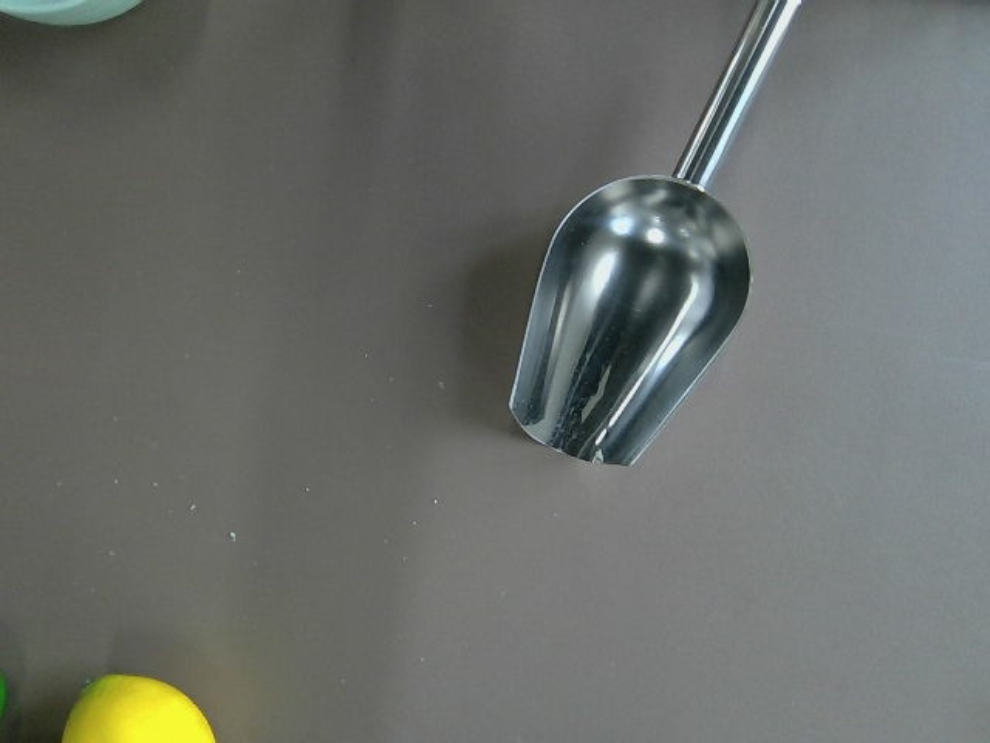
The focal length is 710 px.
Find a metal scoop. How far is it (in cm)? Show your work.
Position in the image: (644, 277)
Edge pixels: (588, 195), (745, 248)
Size in the image = sqrt((745 - 588)^2 + (248 - 195)^2) = 166 px
Actual size: about 7.7 cm
Distance from the camera = focal length * actual size / size in the image = 710 * 7.7 / 166 = 32.9 cm
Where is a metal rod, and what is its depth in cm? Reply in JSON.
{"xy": [727, 96], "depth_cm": 32.8}
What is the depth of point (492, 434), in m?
0.385
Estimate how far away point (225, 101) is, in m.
0.387
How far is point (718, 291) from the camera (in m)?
0.347
